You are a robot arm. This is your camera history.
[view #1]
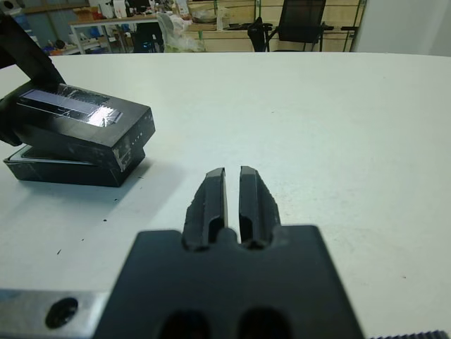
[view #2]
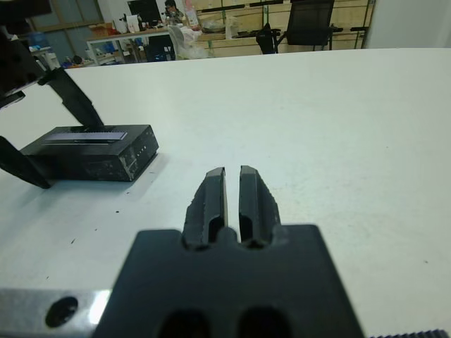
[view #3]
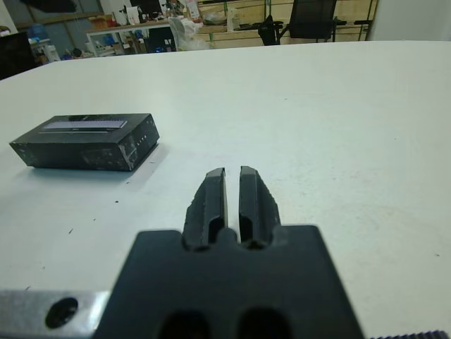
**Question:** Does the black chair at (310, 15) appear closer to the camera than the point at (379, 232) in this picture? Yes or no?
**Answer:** No.

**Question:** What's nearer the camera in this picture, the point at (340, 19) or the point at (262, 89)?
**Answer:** The point at (262, 89).

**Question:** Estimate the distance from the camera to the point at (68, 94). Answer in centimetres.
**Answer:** 38.7 centimetres.

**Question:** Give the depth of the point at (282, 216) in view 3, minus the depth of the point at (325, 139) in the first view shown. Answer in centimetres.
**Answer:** -9.5 centimetres.

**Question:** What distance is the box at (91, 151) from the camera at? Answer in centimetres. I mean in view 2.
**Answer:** 17.4 centimetres.

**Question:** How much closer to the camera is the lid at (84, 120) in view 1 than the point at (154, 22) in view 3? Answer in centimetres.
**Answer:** 286.4 centimetres.

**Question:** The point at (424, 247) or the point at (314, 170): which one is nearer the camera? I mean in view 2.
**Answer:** The point at (424, 247).

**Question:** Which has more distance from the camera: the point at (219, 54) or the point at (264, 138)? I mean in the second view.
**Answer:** The point at (219, 54).

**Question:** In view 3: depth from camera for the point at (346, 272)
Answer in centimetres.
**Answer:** 9.9 centimetres.

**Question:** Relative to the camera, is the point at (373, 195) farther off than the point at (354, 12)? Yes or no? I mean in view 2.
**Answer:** No.

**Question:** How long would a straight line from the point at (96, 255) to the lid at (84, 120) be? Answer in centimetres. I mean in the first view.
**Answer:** 9.9 centimetres.

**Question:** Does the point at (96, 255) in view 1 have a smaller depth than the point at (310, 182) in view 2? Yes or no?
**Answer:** Yes.

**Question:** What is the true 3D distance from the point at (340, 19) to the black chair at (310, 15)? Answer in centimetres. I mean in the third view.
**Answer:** 44.2 centimetres.

